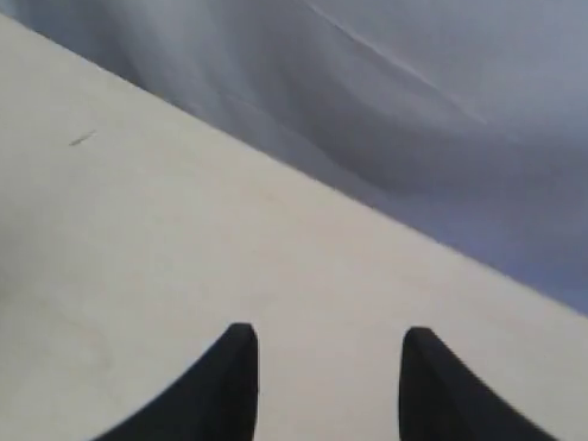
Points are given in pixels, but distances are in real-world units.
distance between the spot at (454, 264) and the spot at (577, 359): 0.110 metres
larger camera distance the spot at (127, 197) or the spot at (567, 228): The spot at (567, 228)
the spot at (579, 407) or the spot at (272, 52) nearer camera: The spot at (579, 407)
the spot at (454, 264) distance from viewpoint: 0.451 metres
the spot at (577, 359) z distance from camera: 0.425 metres
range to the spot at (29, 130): 0.450 metres
